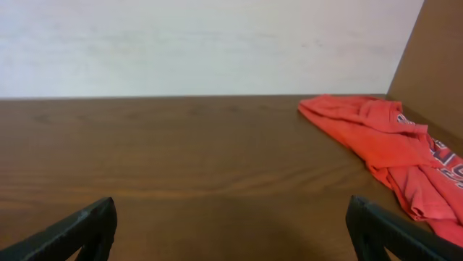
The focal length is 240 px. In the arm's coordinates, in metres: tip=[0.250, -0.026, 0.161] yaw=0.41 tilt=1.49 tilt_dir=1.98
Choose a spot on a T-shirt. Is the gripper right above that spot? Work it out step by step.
T-shirt: at (380, 141)
Where the gripper would land: below the picture
Offset right in the picture ≈ 0.280 m
Offset up in the picture ≈ 0.303 m
Picture right, in the arm's axes = (cos(yaw), sin(yaw)) = (cos(0.41), sin(0.41)) = (0.917, 0.399)
Picture up, in the arm's axes = (-sin(yaw), cos(yaw)) = (-0.399, 0.917)
Move = offset right × picture right + offset up × picture up = 0.280 × (0.917, 0.399) + 0.303 × (-0.399, 0.917) = (0.136, 0.390) m
Target = tip + move = (0.250, -0.026) + (0.136, 0.390) = (0.386, 0.364) m
Distance to move = √(0.136² + 0.390²) = 0.413 m
Lined up (within 0.02 m)? 0.413 ≥ 0.02, so no
